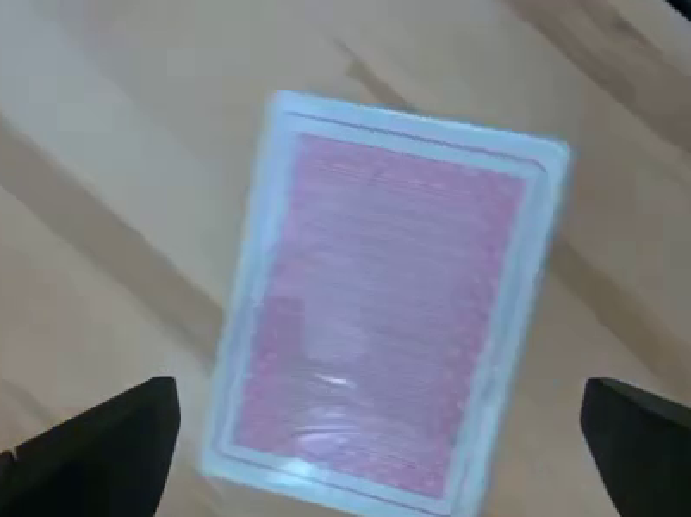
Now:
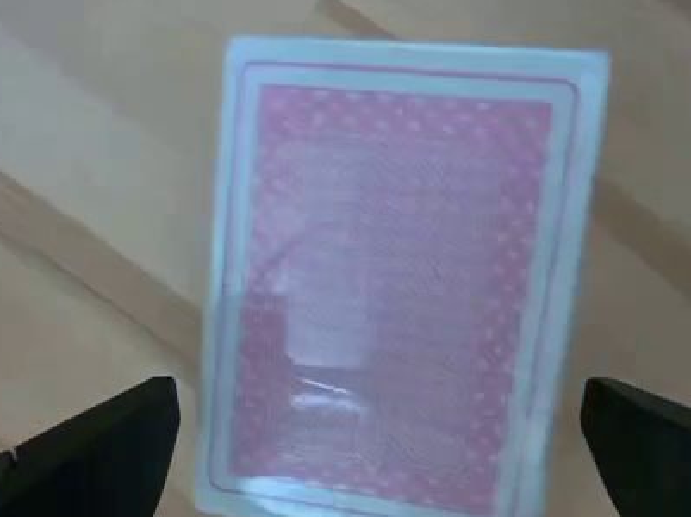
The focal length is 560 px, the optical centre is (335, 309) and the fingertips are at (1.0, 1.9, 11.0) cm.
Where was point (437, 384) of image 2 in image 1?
[409, 387]
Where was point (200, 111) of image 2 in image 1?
[237, 139]
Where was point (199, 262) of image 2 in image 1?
[225, 268]
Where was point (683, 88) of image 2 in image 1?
[629, 176]
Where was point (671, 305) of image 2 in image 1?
[601, 342]
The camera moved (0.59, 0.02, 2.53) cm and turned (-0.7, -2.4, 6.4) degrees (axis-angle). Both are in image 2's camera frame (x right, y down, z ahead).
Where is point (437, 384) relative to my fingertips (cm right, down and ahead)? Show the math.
Match in image 1: (409, 387)
Lens distortion: small
With the camera's turn undone = (409, 387) rotated by (0.7, 2.4, -6.4) degrees = (441, 370)
Parallax in y = 370 - 384 = -14 px
Pixels from centre = 370 - 309 = 61 px
Depth = (focal length × move down - pixels from centre × move ahead) / parallax = (560 × 0.02 - 61 × 2.53) / (-14) = (11.2 - 154.33) / (-14) = -143.13 / (-14) = 10.2 cm
Right of the camera = (x - centre x) × depth / focal length = (437 - 335) × 10.2 / 560 = 1.9 cm
Down from the camera = (y - centre y) × depth / focal length = (384 - 309) × 10.2 / 560 = 1.4 cm
From the fingertips = (right, down, depth) - fingertips = (1.9, 1.4, 10.2) - (1.0, 1.9, 11.0) = (0.9, -0.5, -0.8) cm
Would the fingertips close on that exact spot? yes
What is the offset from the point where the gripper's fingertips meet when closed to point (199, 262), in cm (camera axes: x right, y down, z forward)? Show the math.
Match in image 1: (225, 268)
Lens distortion: small
With the camera's turn undone = (225, 268) rotated by (0.7, 2.4, -6.4) degrees = (245, 273)
Parallax in x = 245 - 199 = 46 px
Pixels from centre = 245 - 335 = -90 px
Depth = (focal length × move right - pixels from centre × move ahead) / parallax = (560 × 0.59 - (-90) × 2.53) / 46 = (330.4 - (-227.7)) / 46 = 558.1 / 46 = 12.1 cm
Right of the camera = (x - centre x) × depth / focal length = (199 - 335) × 12.1 / 560 = -2.9 cm
Down from the camera = (y - centre y) × depth / focal length = (262 - 309) × 12.1 / 560 = -1.0 cm
From the fingertips = (right, down, depth) - fingertips = (-2.9, -1.0, 12.1) - (1.0, 1.9, 11.0) = (-3.9, -2.9, 1.1) cm
Would the fingertips close on that exact spot? no
